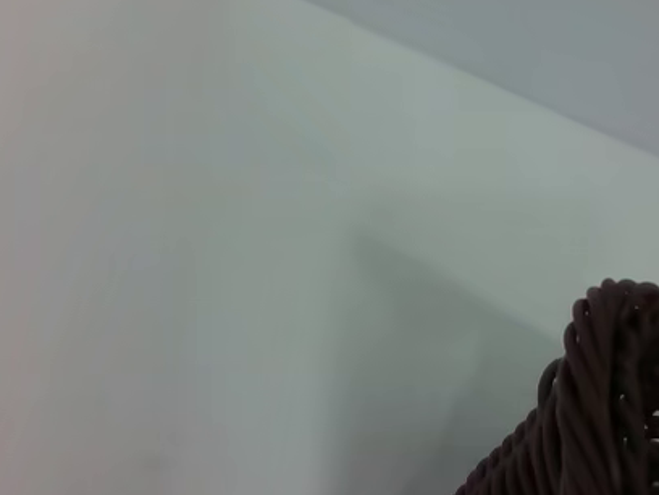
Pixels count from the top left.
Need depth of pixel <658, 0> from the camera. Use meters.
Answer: About 0.413 m.
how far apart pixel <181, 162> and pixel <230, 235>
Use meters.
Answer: About 0.030 m.
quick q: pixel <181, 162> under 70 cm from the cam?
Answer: Yes.
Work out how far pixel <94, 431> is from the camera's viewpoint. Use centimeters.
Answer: About 27.0 cm.
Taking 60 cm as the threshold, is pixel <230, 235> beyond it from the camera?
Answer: No.
